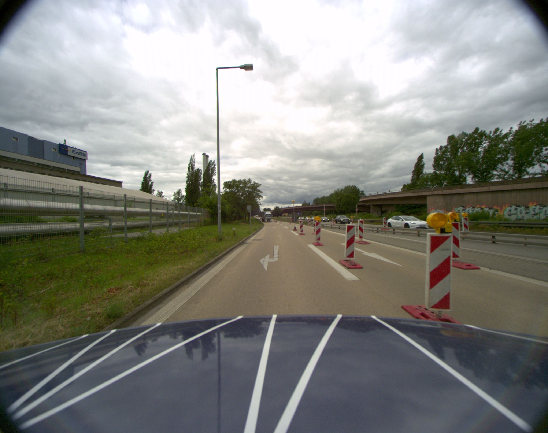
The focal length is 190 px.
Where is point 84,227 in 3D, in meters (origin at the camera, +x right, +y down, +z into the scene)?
(-7.32, 0.33, 7.39)

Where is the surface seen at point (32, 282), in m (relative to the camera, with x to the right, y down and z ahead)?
(-5.95, 1.56, 4.72)

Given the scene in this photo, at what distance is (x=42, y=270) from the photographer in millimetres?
5617

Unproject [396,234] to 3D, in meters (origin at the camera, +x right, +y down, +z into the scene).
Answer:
(10.01, 1.31, 15.89)

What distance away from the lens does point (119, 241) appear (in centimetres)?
1016

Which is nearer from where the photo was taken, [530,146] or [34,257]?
[34,257]

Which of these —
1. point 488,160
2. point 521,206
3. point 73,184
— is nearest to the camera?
point 521,206

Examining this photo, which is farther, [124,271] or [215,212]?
[215,212]

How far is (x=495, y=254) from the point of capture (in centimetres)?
766

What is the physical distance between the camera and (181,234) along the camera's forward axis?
13.7 metres

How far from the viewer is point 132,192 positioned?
139ft

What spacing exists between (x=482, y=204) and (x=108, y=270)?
39.8 metres

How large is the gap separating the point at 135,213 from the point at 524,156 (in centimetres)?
5419

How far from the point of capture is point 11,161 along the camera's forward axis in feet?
197

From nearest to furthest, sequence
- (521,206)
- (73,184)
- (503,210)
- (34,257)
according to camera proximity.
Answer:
(34,257)
(521,206)
(503,210)
(73,184)

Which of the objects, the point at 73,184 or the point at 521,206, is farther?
the point at 73,184

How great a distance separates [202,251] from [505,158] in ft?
201

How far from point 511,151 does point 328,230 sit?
39824 millimetres

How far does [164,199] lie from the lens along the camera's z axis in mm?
46572

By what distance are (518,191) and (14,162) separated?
118138 mm

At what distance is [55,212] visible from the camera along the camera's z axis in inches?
251

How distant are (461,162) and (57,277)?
60394 mm

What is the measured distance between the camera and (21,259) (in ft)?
17.8
